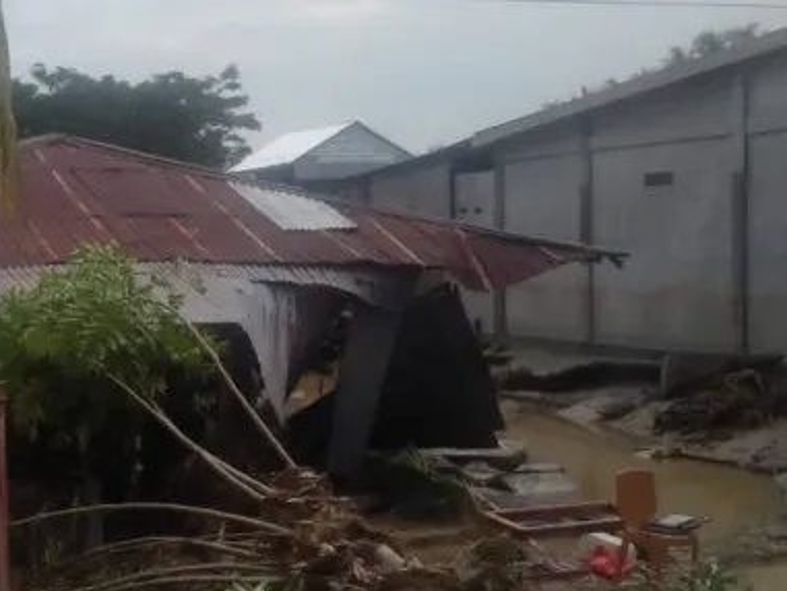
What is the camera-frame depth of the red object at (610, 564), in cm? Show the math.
Edge pixels: (585, 562), (636, 562)
Actual size across the view ≈ 28.2 cm
Size in pixels = 636 − 585 = 51 px
Focal length ≈ 1770 px
Depth = focal length × actual size ÷ size in pixels = 1770 × 28.2 ÷ 51 = 978.7 cm
